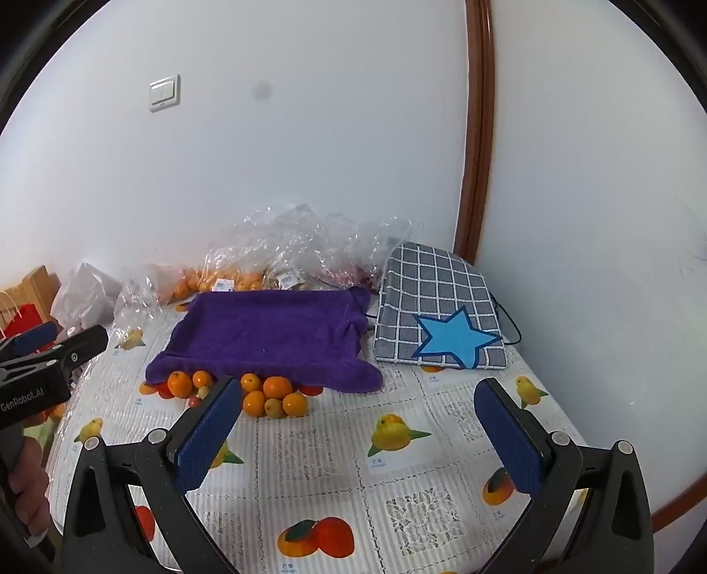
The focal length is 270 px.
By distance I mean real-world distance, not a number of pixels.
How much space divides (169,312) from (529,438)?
67.1 centimetres

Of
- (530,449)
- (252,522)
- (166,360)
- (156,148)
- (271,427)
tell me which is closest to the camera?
(530,449)

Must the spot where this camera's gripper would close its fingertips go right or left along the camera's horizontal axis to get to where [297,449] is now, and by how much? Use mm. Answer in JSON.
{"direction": "left", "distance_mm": 80}

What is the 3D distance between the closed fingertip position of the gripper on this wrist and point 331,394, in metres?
0.279

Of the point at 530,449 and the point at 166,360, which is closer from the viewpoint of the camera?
the point at 530,449

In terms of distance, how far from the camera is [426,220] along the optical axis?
0.726 meters

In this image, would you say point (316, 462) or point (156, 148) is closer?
point (316, 462)

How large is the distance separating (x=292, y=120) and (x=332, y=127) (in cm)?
9.8

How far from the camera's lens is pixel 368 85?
1.648 feet

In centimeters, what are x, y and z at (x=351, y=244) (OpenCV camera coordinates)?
(-1.5, -11.6, 55.4)

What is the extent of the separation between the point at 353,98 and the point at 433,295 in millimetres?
498

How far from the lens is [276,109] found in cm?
49.6

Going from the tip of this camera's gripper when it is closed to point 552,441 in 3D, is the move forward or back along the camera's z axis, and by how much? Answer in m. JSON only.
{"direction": "back", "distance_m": 0.069}

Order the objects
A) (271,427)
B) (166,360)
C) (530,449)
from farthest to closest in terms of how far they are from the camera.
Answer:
(166,360) > (271,427) > (530,449)

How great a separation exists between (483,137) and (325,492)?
807mm

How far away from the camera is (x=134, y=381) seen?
0.347 metres

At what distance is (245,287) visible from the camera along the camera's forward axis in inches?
22.65

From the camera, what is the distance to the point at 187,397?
13.65 inches

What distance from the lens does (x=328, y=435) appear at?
0.325m

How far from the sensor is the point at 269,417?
34.1 cm

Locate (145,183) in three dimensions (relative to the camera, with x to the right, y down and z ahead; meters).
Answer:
(-0.554, -0.306, 0.496)

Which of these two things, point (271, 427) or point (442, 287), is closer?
point (271, 427)

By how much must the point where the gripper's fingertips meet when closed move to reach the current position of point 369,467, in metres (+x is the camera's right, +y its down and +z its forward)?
(0.012, 0.168, 0.158)

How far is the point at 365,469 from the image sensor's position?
0.936 feet

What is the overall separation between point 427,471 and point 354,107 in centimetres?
72.3

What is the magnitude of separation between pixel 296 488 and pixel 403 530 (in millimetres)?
133

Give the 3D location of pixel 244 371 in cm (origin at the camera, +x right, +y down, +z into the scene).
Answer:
(-17.2, 10.7, 37.5)
